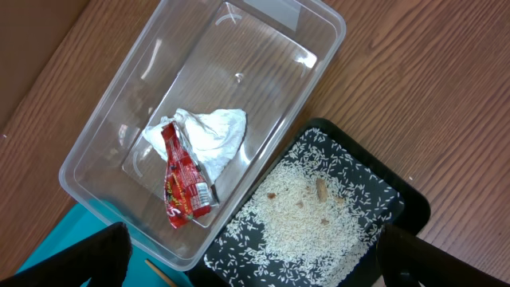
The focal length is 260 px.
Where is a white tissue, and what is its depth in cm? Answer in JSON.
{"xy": [213, 131], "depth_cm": 34.7}
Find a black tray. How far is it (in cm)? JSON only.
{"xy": [411, 219], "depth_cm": 32.2}
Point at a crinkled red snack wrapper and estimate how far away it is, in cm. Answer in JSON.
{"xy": [188, 194], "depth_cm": 34.2}
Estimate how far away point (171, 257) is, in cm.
28.2
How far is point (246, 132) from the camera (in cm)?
36.6
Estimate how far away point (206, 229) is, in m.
0.370
